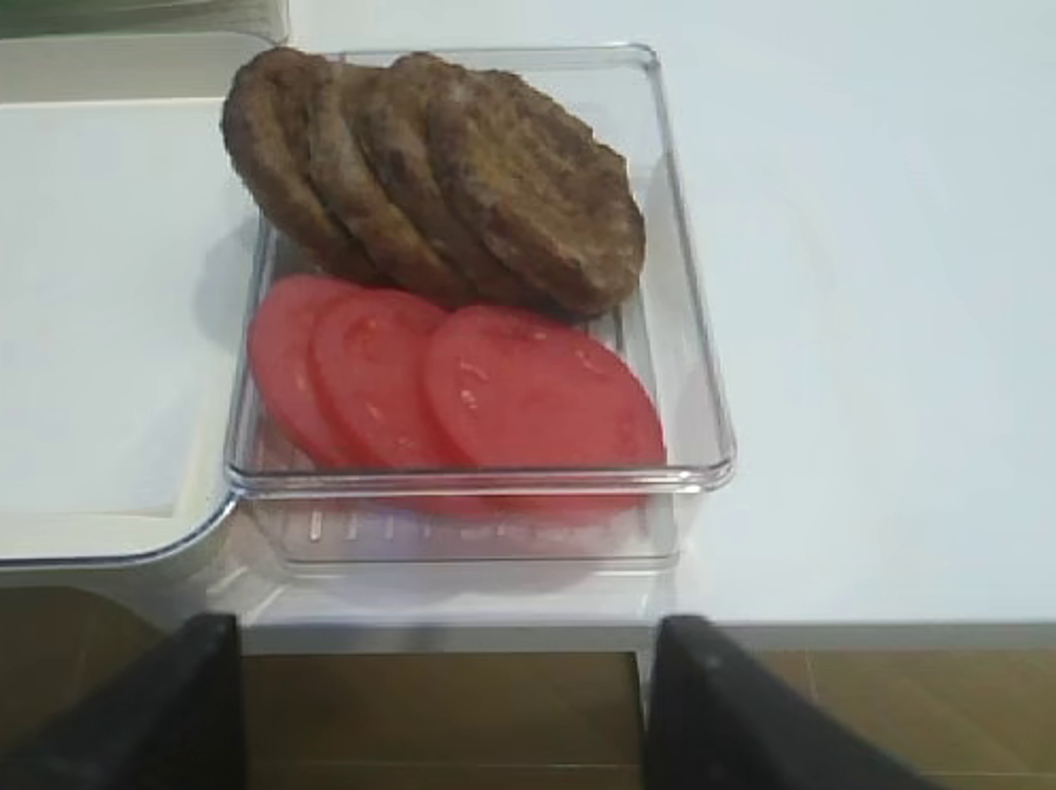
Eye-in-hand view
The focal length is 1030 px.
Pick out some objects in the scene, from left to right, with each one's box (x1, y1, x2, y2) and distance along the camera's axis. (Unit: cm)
brown burger patty: [221, 47, 382, 285]; 31.6 cm
clear plastic container: [225, 45, 735, 567]; 28.3 cm
red tomato slice: [249, 276, 361, 467]; 28.7 cm
brown burger patty: [308, 64, 476, 306]; 31.4 cm
red tomato slice: [310, 291, 457, 469]; 29.8 cm
brown burger patty: [353, 53, 546, 306]; 31.7 cm
red tomato slice: [423, 306, 665, 522]; 30.5 cm
brown burger patty: [427, 72, 646, 316]; 33.6 cm

